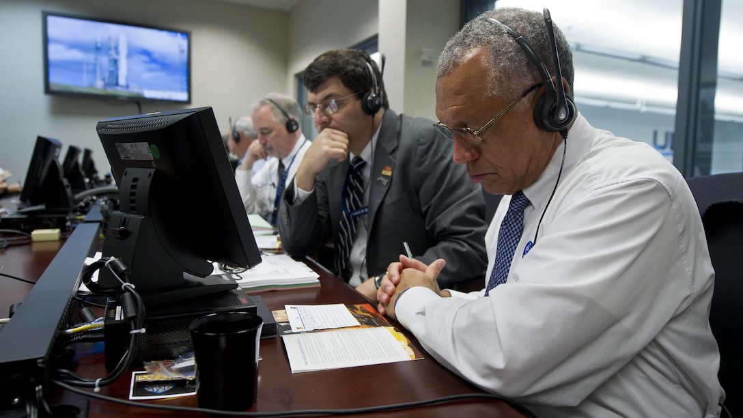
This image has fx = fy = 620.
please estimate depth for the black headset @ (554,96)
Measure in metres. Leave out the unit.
0.954

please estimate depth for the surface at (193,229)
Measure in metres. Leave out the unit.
0.968

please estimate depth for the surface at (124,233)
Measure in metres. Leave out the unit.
0.927

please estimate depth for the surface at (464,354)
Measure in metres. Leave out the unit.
0.828

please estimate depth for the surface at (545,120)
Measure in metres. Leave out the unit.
0.971

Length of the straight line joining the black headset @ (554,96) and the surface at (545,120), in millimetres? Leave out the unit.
40

